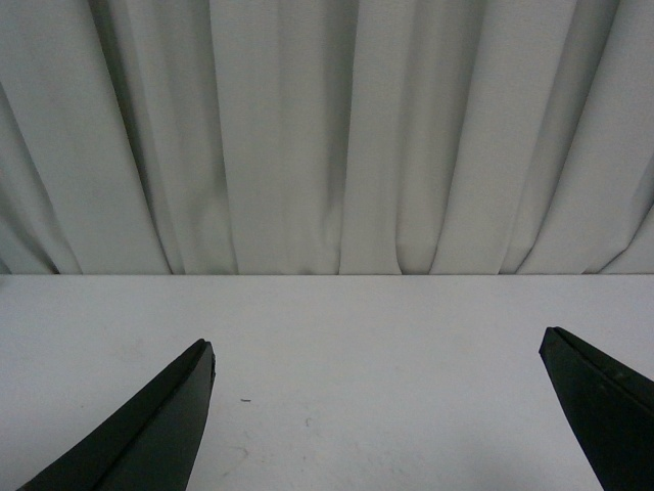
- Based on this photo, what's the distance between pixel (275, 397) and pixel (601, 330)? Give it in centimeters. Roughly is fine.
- 40 cm
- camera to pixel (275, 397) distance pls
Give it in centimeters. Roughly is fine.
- 41 cm
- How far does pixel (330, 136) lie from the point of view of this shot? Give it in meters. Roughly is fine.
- 0.46 m
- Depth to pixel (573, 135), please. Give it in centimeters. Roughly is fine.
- 46 cm
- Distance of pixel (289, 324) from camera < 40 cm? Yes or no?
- no
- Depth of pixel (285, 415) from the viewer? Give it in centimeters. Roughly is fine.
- 39 cm
